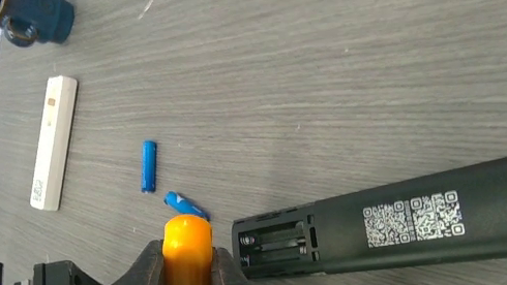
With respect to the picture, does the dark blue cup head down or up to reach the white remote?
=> Down.
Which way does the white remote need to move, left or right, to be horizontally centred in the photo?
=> Right.
